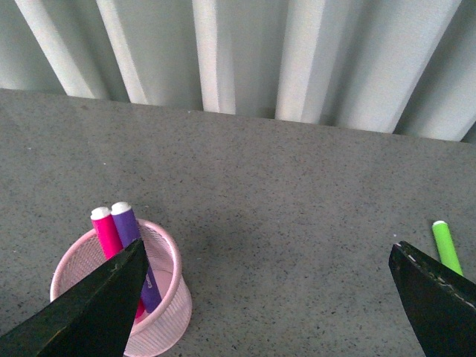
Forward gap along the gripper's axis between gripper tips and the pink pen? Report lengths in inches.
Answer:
3.8
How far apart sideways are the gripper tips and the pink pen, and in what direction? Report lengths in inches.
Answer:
4.3 to the left
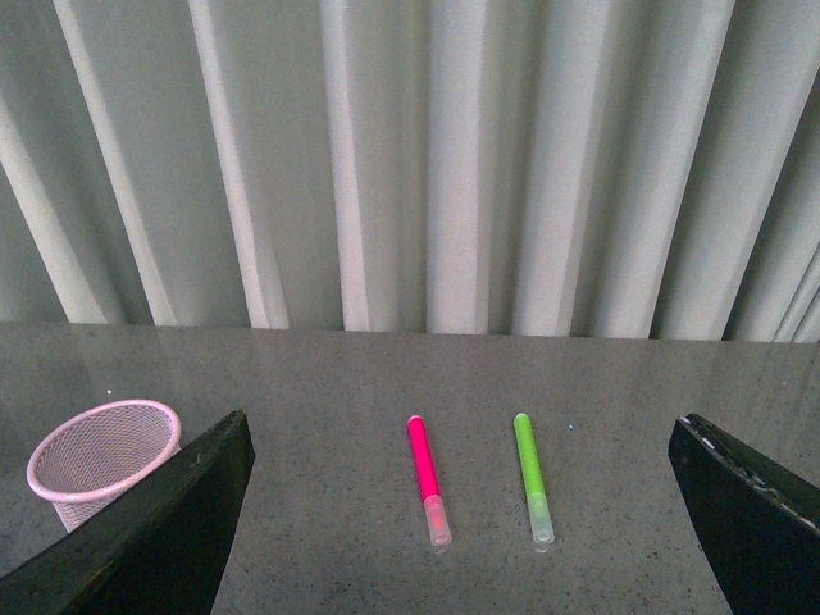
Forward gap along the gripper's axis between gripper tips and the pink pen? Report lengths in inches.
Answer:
8.6
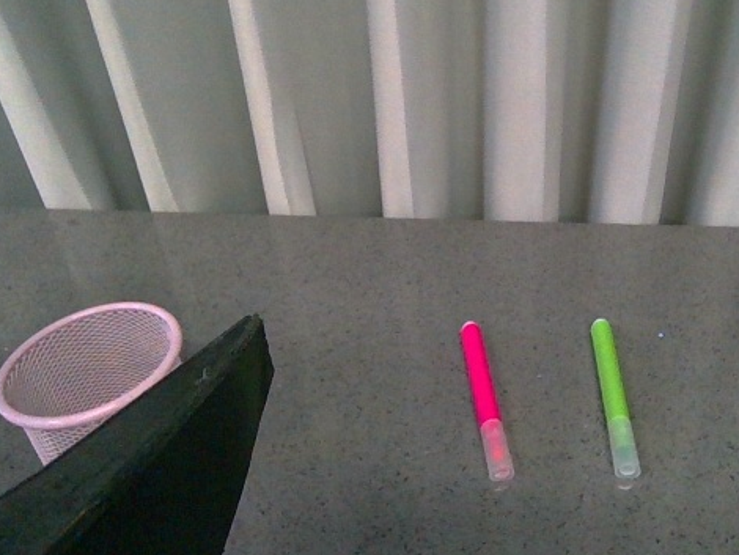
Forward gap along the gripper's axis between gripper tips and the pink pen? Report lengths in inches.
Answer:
9.1
